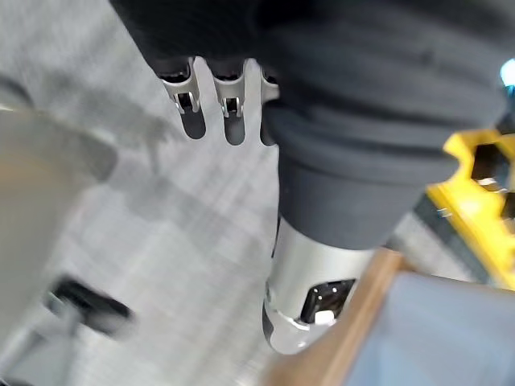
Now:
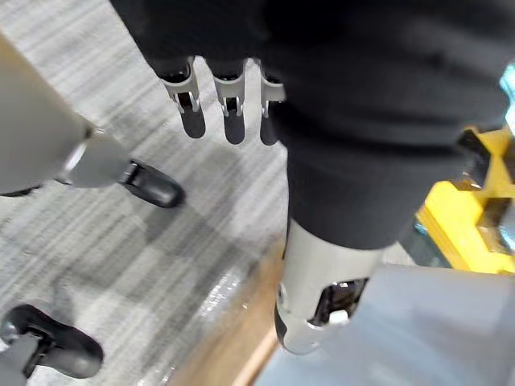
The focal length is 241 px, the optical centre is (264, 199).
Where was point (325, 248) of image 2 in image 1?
on the gripper
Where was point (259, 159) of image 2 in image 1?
hidden
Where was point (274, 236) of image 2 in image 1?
hidden
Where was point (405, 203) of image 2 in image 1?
on the gripper
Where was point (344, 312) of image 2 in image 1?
on the gripper
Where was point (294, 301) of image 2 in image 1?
on the gripper
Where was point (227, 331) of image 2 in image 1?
hidden
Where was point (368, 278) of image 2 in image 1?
on the gripper
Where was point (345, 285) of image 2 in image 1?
on the gripper
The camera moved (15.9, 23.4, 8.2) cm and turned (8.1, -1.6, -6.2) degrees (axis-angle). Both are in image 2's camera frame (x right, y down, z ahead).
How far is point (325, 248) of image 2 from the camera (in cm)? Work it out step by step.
Same point in image 1: it moves with the camera, so can't triangulate
Depth by eye ≈ 8.1 cm
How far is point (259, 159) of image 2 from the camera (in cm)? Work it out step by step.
Same point in image 1: hidden, so can't triangulate
Depth by eye ≈ 62.1 cm
